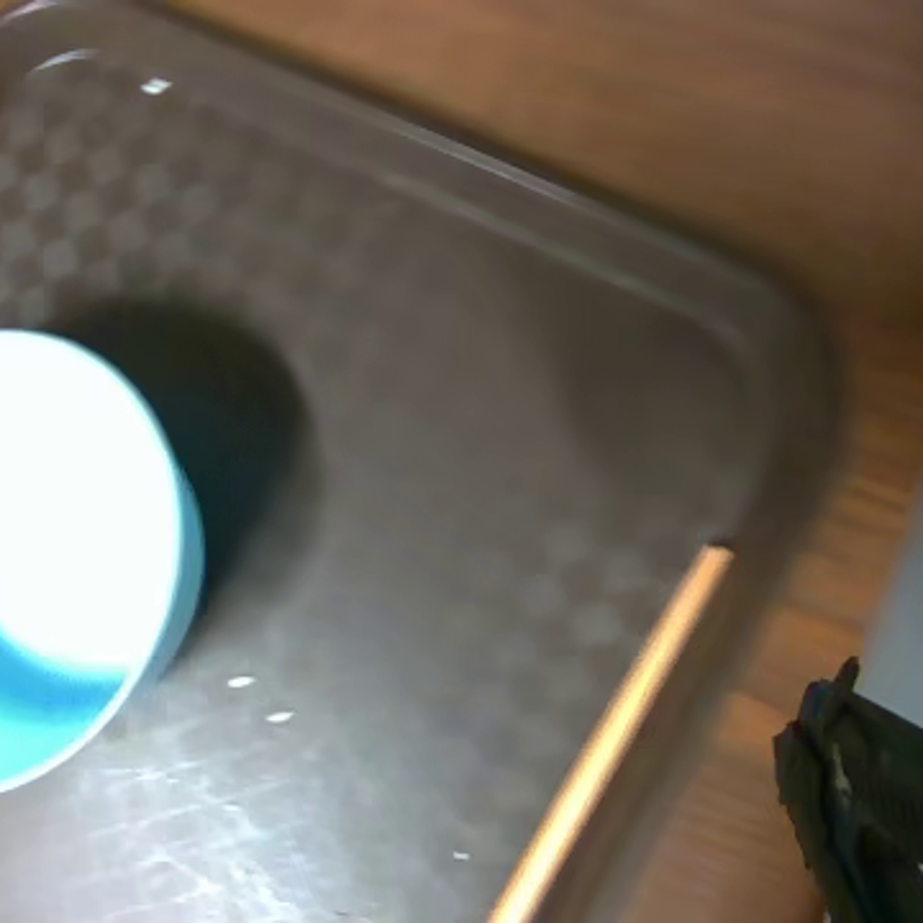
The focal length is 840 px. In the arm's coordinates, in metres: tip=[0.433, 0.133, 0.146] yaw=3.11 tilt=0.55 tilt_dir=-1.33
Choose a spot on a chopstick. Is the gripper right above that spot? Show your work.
Chopstick: at (590, 773)
Where the gripper would land: (451, 629)
Error right in the picture ≈ 0.039 m
Error up in the picture ≈ -0.039 m
Picture right, in the arm's axes = (cos(yaw), sin(yaw)) = (cos(3.11), sin(3.11)) = (-1.000, 0.032)
Picture up, in the arm's axes = (-sin(yaw), cos(yaw)) = (-0.032, -1.000)
Move = error right × picture right + error up × picture up = 0.039 × (-1.000, 0.032) + (-0.039) × (-0.032, -1.000) = (-0.038, 0.040) m
New position = tip + move = (0.433, 0.133) + (-0.038, 0.040) = (0.395, 0.173) m
Distance to move = √((-0.038)² + 0.040²) = 0.055 m
Lined up (within 0.02 m)? 0.055 ≥ 0.02, so no
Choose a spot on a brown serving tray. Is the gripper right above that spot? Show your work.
Brown serving tray: at (488, 396)
Where the gripper would land: (451, 629)
Error right in the picture ≈ 0.011 m
Error up in the picture ≈ 0.068 m
Picture right, in the arm's axes = (cos(yaw), sin(yaw)) = (cos(3.11), sin(3.11)) = (-1.000, 0.032)
Picture up, in the arm's axes = (-sin(yaw), cos(yaw)) = (-0.032, -1.000)
Move = error right × picture right + error up × picture up = 0.011 × (-1.000, 0.032) + 0.068 × (-0.032, -1.000) = (-0.013, -0.068) m
New position = tip + move = (0.433, 0.133) + (-0.013, -0.068) = (0.420, 0.065) m
Distance to move = √((-0.013)² + (-0.068)²) = 0.069 m
Lined up (within 0.02 m)? 0.069 ≥ 0.02, so no
